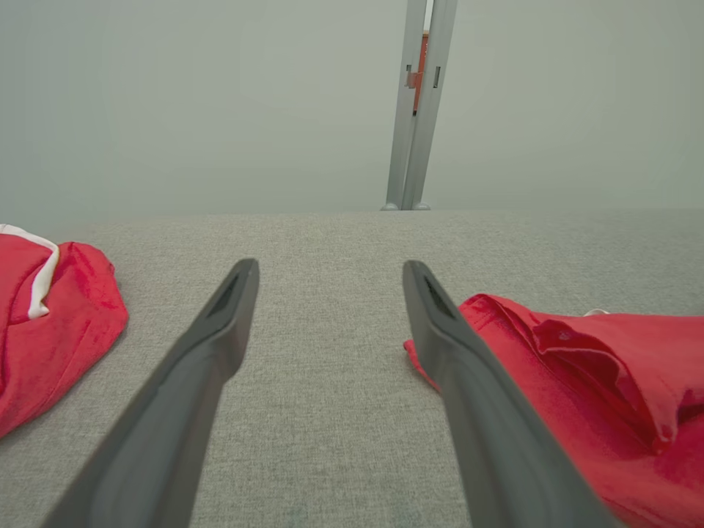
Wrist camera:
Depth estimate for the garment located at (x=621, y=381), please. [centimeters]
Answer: 19 centimeters
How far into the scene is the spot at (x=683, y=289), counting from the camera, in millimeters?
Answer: 327 millimeters
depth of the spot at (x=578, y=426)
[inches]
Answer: 8 inches
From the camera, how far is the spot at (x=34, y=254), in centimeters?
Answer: 24 centimeters
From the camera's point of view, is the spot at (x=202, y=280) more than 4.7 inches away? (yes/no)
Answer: yes
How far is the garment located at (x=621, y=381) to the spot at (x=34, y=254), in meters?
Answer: 0.38 meters
